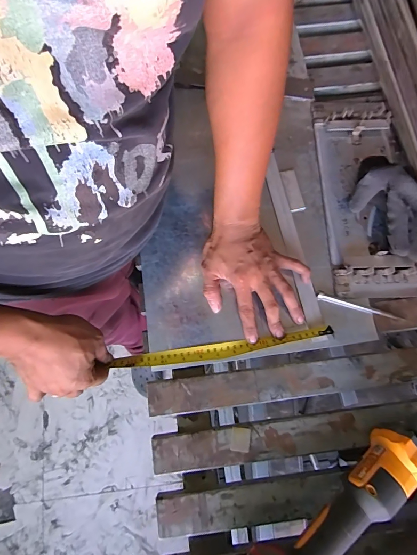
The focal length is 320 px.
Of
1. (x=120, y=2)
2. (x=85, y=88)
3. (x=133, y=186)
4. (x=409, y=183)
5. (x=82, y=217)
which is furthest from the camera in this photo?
(x=409, y=183)

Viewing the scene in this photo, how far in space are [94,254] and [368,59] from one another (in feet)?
2.077

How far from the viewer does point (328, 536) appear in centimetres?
37.1

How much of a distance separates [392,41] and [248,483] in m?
0.791

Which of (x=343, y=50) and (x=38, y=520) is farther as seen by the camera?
(x=38, y=520)

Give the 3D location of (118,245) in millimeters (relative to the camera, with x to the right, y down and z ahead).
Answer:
(-108, -38, 384)

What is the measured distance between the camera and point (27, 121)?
217mm

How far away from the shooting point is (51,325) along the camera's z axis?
37.5cm

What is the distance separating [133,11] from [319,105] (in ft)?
1.595

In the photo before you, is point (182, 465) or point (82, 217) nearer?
point (82, 217)

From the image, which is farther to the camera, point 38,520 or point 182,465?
point 38,520

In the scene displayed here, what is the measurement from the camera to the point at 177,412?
18.27 inches

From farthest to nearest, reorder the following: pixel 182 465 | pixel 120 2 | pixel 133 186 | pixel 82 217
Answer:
pixel 182 465 → pixel 133 186 → pixel 82 217 → pixel 120 2

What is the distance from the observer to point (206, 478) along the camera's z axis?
46.5cm

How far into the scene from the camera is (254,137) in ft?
1.311

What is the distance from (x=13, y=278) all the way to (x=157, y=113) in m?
0.228

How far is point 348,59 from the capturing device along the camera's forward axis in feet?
2.063

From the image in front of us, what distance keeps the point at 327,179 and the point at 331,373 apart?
0.322 metres

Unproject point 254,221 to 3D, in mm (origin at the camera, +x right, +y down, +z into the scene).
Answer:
(69, -84, 482)

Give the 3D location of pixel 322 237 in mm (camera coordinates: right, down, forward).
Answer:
(188, -65, 530)

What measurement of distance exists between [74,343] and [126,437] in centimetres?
100.9

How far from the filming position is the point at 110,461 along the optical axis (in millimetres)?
1211

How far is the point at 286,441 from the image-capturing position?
0.452m
